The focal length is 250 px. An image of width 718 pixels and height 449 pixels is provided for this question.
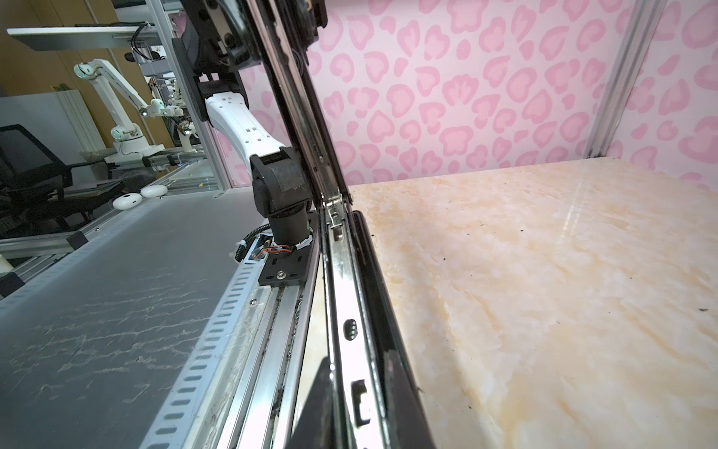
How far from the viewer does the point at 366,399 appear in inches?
2.75

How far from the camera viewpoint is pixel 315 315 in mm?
317

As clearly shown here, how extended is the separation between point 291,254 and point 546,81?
2.353 ft

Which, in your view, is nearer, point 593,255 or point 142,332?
point 142,332

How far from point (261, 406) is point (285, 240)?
21.7 centimetres

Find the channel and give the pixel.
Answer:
(341,291)

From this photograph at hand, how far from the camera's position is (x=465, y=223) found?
447 mm

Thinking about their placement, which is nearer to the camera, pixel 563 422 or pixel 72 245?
pixel 563 422

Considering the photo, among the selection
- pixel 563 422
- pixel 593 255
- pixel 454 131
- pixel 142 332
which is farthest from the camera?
pixel 454 131

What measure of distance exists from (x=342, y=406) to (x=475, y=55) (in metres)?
0.728

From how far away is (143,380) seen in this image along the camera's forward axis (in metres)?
0.265

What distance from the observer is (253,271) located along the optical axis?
0.398 m

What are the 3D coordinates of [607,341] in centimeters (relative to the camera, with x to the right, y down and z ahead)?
(25.0, 10.8, 25.0)

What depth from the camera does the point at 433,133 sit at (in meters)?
0.676

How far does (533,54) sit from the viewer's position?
0.592 m

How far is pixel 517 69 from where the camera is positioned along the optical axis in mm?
607

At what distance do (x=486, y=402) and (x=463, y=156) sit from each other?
2.011 feet

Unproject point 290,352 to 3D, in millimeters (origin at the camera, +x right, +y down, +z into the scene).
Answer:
(-75, 136, 285)
